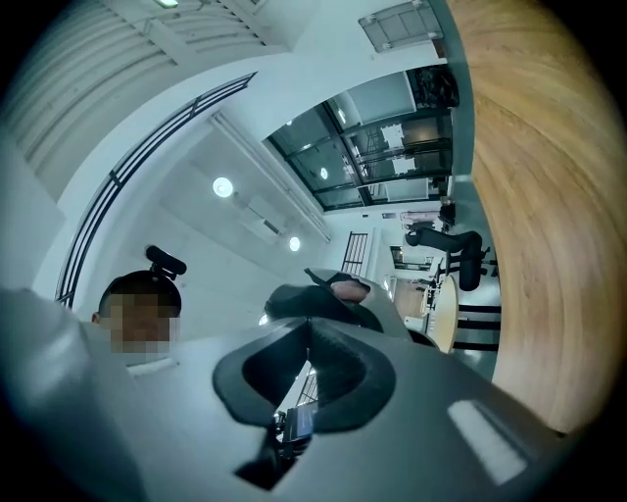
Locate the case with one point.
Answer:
(318, 301)

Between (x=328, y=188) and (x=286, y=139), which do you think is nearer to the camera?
(x=286, y=139)

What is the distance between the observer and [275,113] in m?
2.297

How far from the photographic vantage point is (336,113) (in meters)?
2.281

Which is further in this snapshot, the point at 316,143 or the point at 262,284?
the point at 262,284

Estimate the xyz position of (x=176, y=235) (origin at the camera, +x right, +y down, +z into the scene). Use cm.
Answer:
(-322.4, -26.5, 283.9)

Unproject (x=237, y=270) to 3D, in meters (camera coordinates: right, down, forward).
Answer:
(-2.171, 0.694, 4.106)

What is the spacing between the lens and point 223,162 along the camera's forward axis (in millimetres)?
3066

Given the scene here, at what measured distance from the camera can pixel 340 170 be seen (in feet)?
11.729

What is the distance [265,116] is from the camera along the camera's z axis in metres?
2.386

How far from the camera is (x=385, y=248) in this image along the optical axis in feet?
16.690

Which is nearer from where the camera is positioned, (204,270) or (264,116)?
(264,116)

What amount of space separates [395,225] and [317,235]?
286.3 cm

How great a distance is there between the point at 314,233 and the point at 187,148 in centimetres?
471.5

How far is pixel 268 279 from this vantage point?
192.96 inches

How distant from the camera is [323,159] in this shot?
3431 millimetres

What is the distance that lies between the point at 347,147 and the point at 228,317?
5516 millimetres

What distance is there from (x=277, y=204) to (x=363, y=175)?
2653mm
